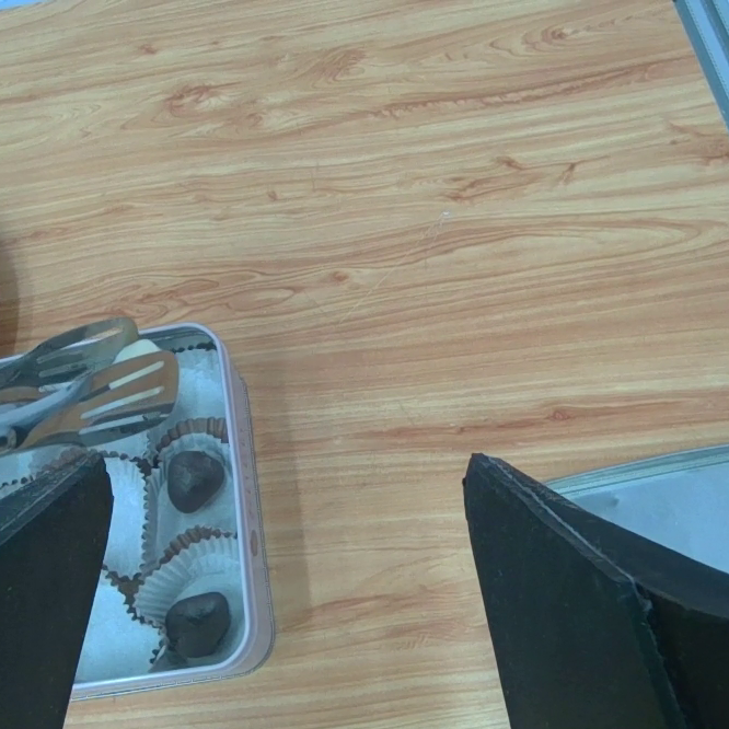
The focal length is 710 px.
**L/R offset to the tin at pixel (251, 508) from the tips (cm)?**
left: 1.9 centimetres

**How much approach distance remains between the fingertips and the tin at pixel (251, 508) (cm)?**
10.8 centimetres

